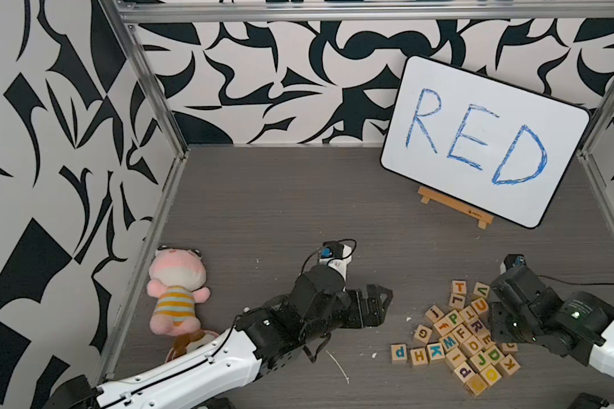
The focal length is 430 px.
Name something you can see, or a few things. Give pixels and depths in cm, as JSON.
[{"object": "wooden block letter G", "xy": [422, 335], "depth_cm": 85.9}, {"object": "yellow faced wooden block", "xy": [475, 385], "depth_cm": 80.3}, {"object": "wooden block letter J", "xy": [481, 360], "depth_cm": 83.1}, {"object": "pink plush toy", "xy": [178, 275], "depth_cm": 89.3}, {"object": "wooden block letter H", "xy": [418, 355], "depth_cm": 83.4}]
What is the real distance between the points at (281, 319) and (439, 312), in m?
0.389
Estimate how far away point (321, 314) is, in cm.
62.5
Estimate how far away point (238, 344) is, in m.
0.554
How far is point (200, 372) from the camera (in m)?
0.502
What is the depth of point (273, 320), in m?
0.608
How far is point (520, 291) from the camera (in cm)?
61.4
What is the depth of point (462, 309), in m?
0.897
